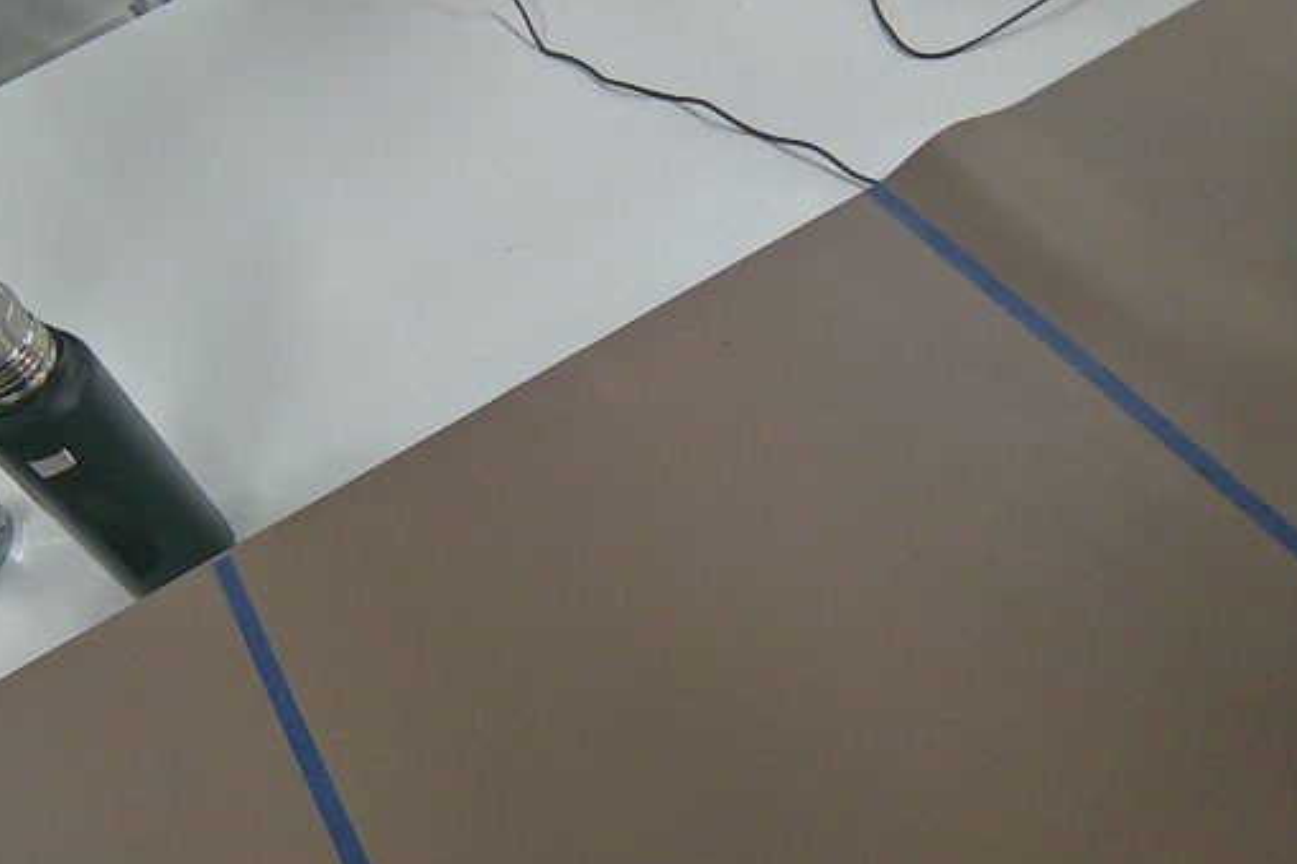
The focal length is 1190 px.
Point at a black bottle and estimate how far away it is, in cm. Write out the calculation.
Position in the image: (39, 401)
Edges: (21, 484), (118, 387)
Size in pixels = sqrt((118 - 21)**2 + (484 - 387)**2) = 137 px
Real size ~ 6.7 cm
Depth = focal length * real size / size in pixels = 1190 * 6.7 / 137 = 58.2 cm
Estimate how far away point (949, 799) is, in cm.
46.4
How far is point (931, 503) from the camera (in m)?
0.537
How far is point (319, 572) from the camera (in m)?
0.581
